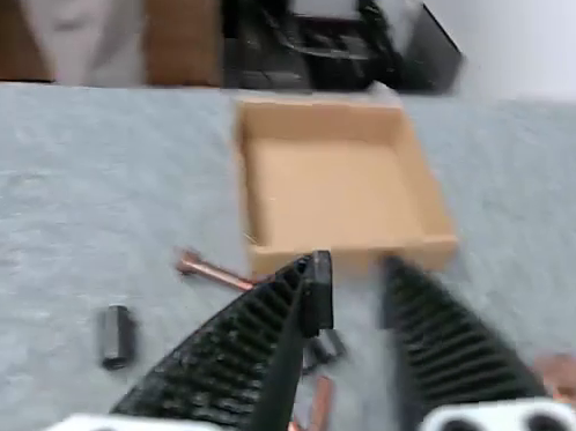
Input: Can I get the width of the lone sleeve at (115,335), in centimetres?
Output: 2.3 centimetres
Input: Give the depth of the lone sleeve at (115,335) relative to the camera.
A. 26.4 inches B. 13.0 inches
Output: B
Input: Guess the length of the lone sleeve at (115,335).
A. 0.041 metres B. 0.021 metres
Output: A
